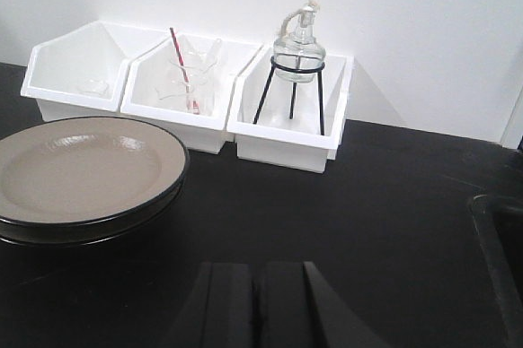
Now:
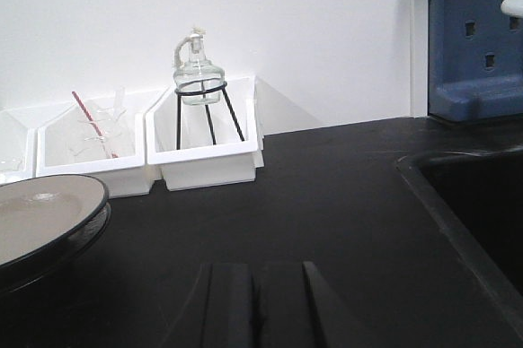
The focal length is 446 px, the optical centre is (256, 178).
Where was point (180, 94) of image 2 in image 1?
[274, 65]
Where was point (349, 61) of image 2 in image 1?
[456, 69]
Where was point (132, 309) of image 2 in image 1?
[186, 286]
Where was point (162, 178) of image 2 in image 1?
[233, 141]
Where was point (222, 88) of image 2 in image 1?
[318, 70]
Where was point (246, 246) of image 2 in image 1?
[301, 251]
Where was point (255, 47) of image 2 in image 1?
[364, 28]
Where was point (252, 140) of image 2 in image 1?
[334, 137]
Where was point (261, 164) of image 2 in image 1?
[333, 157]
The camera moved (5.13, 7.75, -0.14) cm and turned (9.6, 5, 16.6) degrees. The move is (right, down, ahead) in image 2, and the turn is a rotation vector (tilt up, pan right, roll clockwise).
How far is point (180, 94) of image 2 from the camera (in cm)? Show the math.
In image 1: (274, 65)
Lens distortion: small
With the camera's turn undone = (274, 65) rotated by (-9.6, -5, -16.6) degrees = (214, 146)
Shift in y = 146 - 94 = 52 px
Pixels from centre = 146 - 178 = -32 px
Depth = (focal length · move down - pixels from centre · move ahead) / shift = (446 · 7.75 - (-32) · (-0.14)) / 52 = (3456.5 - 4.48) / 52 = 3452.02 / 52 = 66.4 cm
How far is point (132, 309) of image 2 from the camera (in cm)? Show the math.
In image 1: (186, 286)
Lens distortion: small
With the camera's turn undone = (186, 286) rotated by (-9.6, -5, -16.6) degrees = (188, 394)
Shift in y = 394 - 309 = 85 px
Pixels from centre = 394 - 178 = 216 px
Depth = (focal length · move down - pixels from centre · move ahead) / shift = (446 · 7.75 - 216 · (-0.14)) / 85 = (3456.5 - (-30.24)) / 85 = 3486.74 / 85 = 41.0 cm
